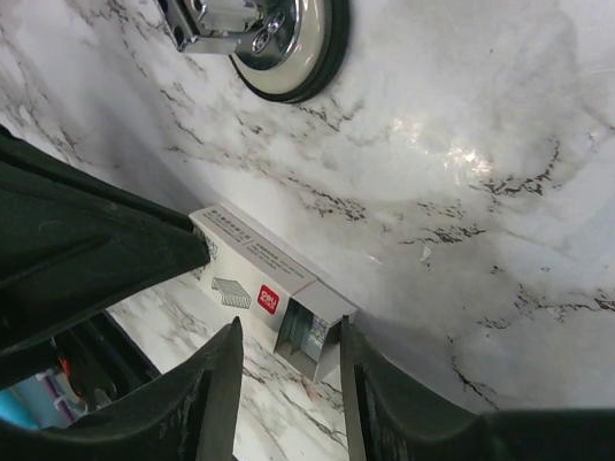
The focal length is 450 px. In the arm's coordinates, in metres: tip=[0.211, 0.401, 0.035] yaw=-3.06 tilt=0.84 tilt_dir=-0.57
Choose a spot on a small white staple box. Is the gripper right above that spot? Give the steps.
Small white staple box: at (286, 307)
Going straight down, the gripper lands at: (306, 325)
Offset right in the image ≈ -0.004 m
Offset up in the image ≈ 0.007 m
Image right, in the arm's axes = (cos(yaw), sin(yaw)) = (cos(-3.06), sin(-3.06)) = (-0.997, -0.082)
Image up, in the arm's axes = (-sin(yaw), cos(yaw)) = (0.082, -0.997)
Move = offset right × image right + offset up × image up = -0.004 × (-0.997, -0.082) + 0.007 × (0.082, -0.997) = (0.005, -0.007) m
New position = tip + move = (0.211, 0.401) + (0.005, -0.007) = (0.216, 0.394) m
Length of the move = √(0.005² + (-0.007)²) = 0.009 m
Lined up (within 0.02 m)? 0.009 < 0.02, so yes
